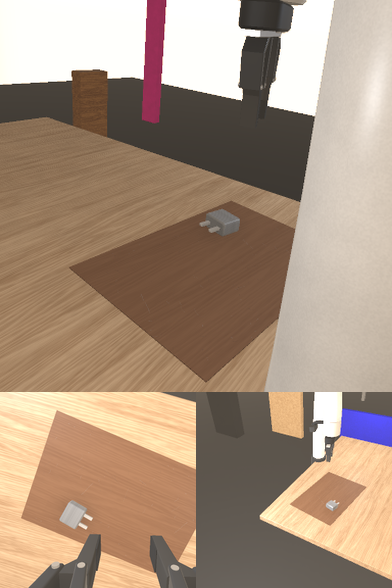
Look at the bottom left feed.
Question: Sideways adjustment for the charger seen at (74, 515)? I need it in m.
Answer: left 0.094 metres

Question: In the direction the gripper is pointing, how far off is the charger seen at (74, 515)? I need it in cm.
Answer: 18.2 centimetres

